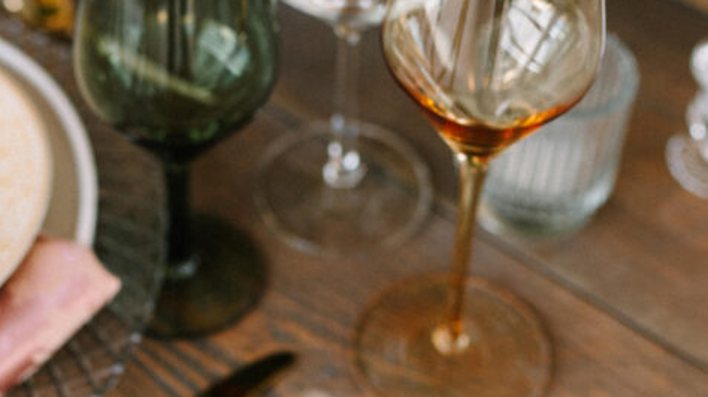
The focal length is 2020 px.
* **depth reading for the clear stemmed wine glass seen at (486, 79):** 714 mm
